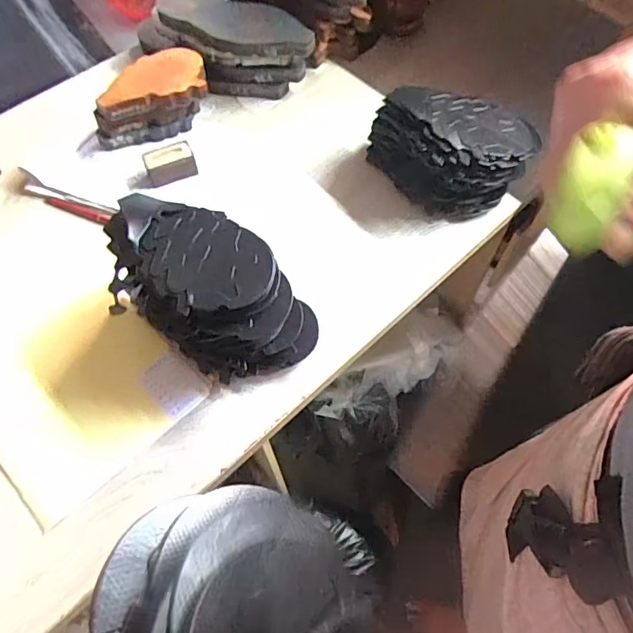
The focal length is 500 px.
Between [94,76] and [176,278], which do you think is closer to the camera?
[176,278]

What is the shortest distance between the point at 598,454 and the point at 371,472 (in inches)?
33.22

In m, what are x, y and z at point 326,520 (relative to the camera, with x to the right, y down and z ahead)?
(0.020, 0.421, 1.030)

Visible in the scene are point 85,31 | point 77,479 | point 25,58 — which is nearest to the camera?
point 77,479

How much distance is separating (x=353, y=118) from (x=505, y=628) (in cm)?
71.3

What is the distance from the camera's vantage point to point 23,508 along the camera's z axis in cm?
49.3

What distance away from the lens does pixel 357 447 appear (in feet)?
3.793

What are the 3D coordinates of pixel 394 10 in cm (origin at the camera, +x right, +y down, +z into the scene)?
(12.2, -47.9, 78.3)

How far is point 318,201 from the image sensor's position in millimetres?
902

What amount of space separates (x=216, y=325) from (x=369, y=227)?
29.6 centimetres

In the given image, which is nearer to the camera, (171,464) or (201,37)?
(171,464)

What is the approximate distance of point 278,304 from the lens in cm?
48.0

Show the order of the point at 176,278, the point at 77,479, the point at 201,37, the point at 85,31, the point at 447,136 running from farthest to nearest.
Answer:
the point at 85,31 > the point at 201,37 > the point at 447,136 > the point at 77,479 > the point at 176,278

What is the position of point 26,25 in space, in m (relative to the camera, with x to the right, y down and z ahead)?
(-0.618, -0.621, 1.066)

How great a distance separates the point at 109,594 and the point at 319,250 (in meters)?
0.836

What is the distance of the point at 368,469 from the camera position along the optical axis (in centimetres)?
116.1

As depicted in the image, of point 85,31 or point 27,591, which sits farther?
point 85,31

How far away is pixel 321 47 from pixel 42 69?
617 millimetres

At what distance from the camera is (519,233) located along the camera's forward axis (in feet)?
2.951

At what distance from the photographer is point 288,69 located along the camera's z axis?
0.758 meters

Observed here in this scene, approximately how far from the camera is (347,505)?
116.2 centimetres

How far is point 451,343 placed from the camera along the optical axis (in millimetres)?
1146

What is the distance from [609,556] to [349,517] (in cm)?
90.8
